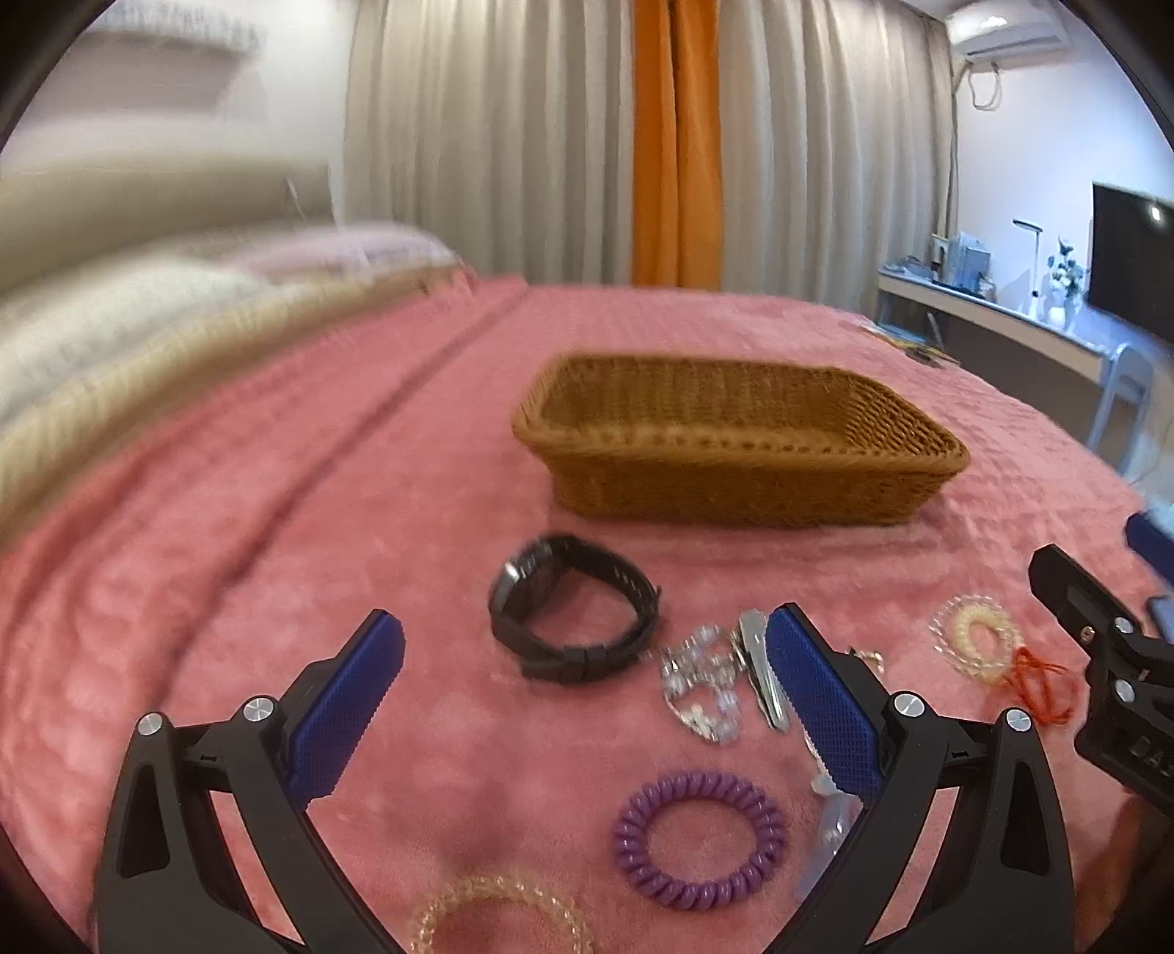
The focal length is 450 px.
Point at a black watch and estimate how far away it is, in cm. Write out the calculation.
Pixel: (527, 581)
Opposite edges: (497, 579), (642, 651)
Size in pixels = sqrt((642 - 497)^2 + (651 - 579)^2) = 162 px
True size ≈ 6.5 cm
Distance from the camera = focal length * true size / size in pixels = 450 * 6.5 / 162 = 18.1 cm
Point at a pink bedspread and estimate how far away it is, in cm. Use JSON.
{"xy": [356, 475], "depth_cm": 30.5}
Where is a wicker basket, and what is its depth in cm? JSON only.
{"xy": [789, 415], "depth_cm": 36.4}
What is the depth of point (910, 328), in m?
1.839
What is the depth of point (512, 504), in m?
0.277
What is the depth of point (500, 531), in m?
0.253
